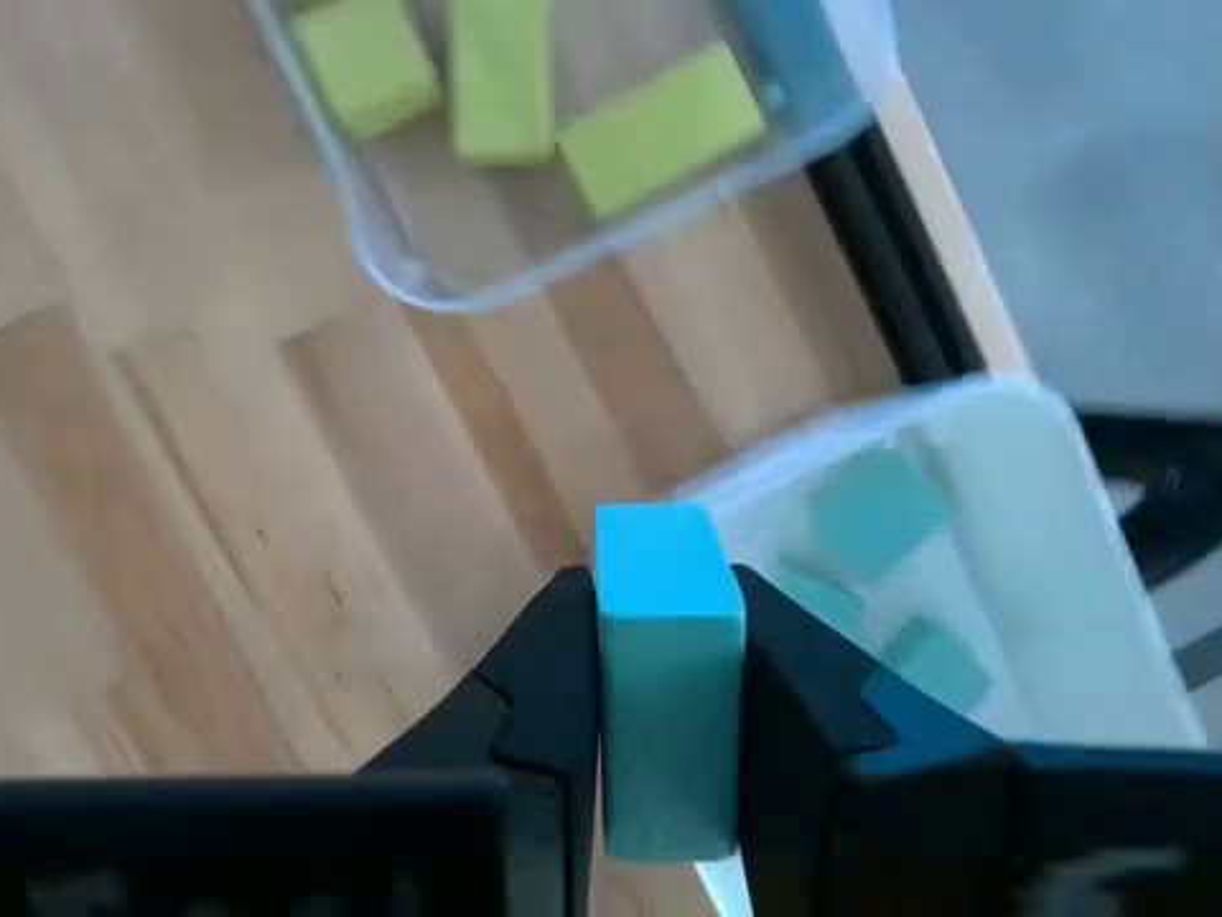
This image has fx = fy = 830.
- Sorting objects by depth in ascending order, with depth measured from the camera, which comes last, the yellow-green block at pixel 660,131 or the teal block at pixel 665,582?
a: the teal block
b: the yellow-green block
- b
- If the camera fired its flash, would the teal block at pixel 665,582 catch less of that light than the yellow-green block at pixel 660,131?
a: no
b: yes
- a
